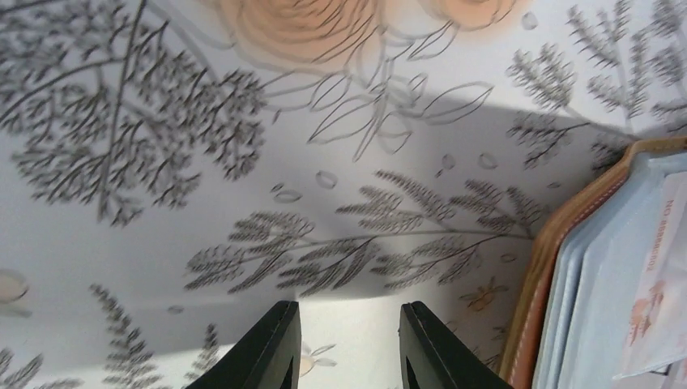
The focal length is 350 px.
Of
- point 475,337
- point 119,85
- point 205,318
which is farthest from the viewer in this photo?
point 475,337

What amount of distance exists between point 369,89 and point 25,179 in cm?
7.2

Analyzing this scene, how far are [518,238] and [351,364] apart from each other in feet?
0.221

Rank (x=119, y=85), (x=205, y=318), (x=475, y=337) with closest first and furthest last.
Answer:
1. (x=119, y=85)
2. (x=205, y=318)
3. (x=475, y=337)

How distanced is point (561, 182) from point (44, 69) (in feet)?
0.442

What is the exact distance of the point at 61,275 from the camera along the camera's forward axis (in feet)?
0.247

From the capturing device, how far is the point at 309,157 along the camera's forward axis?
83 mm

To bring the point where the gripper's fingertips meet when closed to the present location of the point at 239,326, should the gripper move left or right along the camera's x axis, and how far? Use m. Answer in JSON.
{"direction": "left", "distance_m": 0.030}

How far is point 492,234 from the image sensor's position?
0.110m

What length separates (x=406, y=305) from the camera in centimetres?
9.2

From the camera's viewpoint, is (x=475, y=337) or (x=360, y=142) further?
(x=475, y=337)

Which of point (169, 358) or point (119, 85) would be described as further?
point (169, 358)

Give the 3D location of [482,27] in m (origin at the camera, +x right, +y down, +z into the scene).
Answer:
(0.034, -0.041, 0.086)

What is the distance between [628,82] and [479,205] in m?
0.060

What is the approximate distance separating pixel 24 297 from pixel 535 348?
4.99 inches

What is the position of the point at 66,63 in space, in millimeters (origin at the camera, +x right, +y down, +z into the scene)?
(-51, -24, 63)

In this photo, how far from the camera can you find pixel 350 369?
4.38 inches

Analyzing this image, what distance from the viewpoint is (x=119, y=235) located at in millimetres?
76

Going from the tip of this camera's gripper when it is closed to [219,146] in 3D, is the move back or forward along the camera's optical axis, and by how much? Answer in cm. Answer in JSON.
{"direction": "back", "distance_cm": 1.9}

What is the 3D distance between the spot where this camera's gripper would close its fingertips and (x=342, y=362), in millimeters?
23

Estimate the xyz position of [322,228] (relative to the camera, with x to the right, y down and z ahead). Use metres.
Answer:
(-0.006, 0.009, 0.091)

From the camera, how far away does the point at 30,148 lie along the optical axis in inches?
2.59

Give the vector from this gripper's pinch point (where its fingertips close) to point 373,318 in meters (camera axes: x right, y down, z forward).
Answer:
(0.007, 0.004, 0.012)

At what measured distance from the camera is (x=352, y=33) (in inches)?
3.03

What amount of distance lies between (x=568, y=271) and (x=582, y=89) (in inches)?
2.10

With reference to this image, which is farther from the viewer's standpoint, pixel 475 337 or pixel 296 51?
pixel 475 337

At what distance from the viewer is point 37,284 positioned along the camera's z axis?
0.074 m
